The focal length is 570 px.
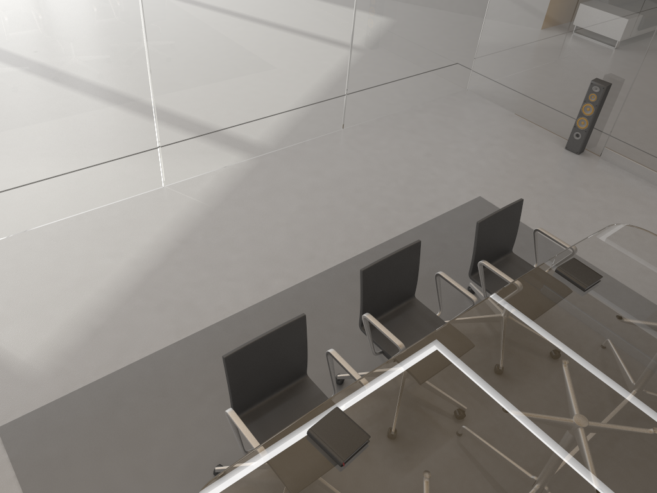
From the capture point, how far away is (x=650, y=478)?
7.02 ft

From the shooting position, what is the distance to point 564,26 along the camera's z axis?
537 centimetres

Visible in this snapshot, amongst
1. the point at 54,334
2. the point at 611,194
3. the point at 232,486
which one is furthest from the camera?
the point at 611,194

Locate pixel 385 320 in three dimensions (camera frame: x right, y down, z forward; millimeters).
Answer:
(309, 395, 3063)

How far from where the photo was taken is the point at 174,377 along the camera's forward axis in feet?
10.4

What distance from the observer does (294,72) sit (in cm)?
480

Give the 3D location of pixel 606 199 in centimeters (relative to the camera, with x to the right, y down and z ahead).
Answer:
(243, -41, 496)

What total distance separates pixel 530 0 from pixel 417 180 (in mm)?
2241

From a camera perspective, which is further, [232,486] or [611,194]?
[611,194]

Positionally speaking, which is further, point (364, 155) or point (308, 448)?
point (364, 155)

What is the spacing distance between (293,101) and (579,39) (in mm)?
2743

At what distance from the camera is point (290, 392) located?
8.72 feet

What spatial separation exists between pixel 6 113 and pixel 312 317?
2.28 metres

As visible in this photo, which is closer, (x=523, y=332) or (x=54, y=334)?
(x=523, y=332)

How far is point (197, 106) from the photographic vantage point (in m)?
4.37

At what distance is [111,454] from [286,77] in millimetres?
3211

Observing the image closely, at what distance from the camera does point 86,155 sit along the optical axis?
4.01 metres

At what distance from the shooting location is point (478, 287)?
3.95 meters

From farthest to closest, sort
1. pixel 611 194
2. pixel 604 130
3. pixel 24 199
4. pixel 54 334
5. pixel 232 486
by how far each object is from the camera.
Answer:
1. pixel 604 130
2. pixel 611 194
3. pixel 24 199
4. pixel 54 334
5. pixel 232 486

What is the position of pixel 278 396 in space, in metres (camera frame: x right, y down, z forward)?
(-0.23, 0.69, 2.64)

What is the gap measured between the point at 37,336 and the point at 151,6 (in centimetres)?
220

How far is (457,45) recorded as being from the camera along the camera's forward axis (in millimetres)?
5987

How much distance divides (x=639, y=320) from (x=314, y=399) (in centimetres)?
164
